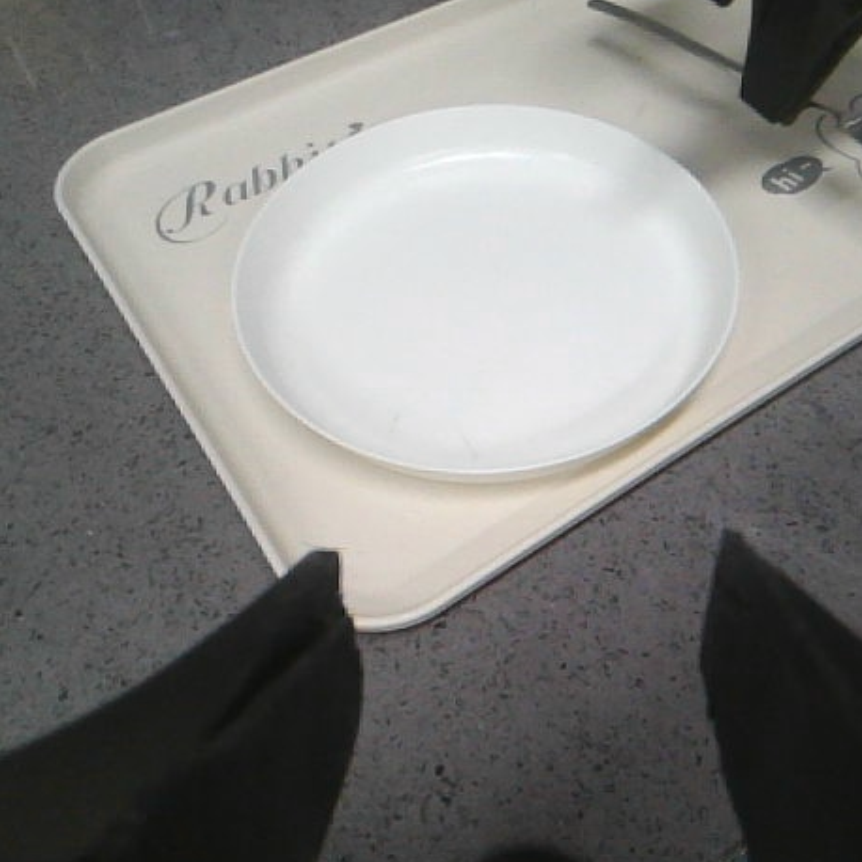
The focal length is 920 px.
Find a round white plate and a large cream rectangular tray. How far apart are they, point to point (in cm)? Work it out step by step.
Round white plate: pixel (482, 292), depth: about 35.3 cm
Large cream rectangular tray: pixel (159, 198), depth: about 38.9 cm
Difference in the image plane: about 14.4 cm
Depth difference = 38.9 - 35.3 = 3.6 cm
Distance = sqrt(difference in the image plane^2 + depth difference^2) = sqrt(14.4^2 + 3.6^2) = 14.8 cm
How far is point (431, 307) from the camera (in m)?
0.349
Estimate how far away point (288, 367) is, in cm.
32.8
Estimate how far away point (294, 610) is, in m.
0.096
